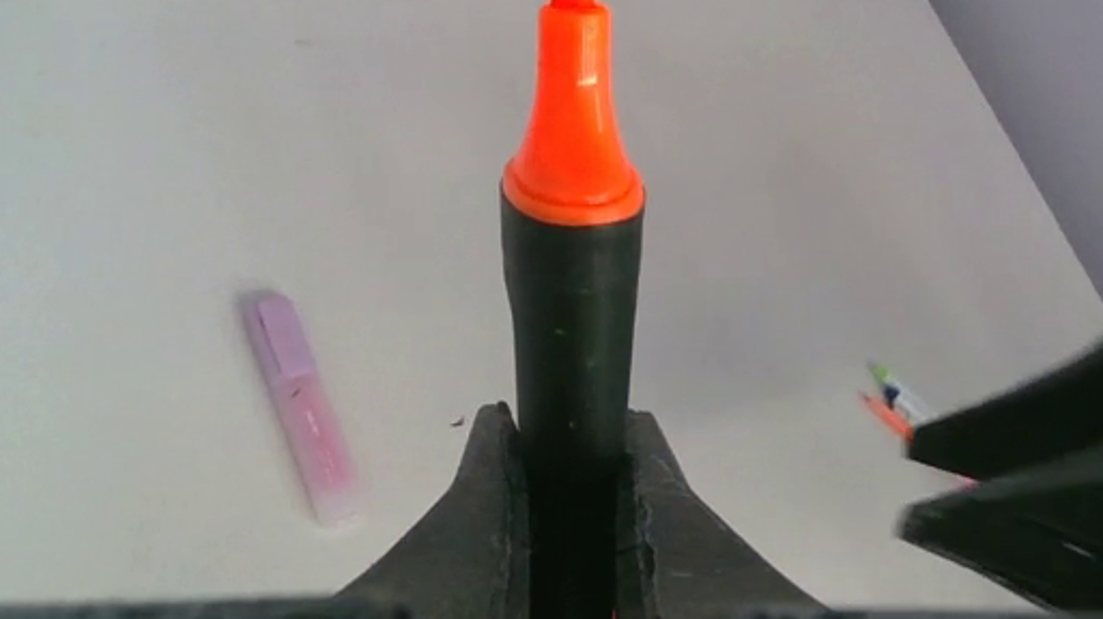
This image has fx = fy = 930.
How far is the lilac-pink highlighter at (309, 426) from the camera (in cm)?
45.1
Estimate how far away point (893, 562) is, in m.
0.576
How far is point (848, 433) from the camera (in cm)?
60.8
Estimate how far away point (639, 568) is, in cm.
8.4
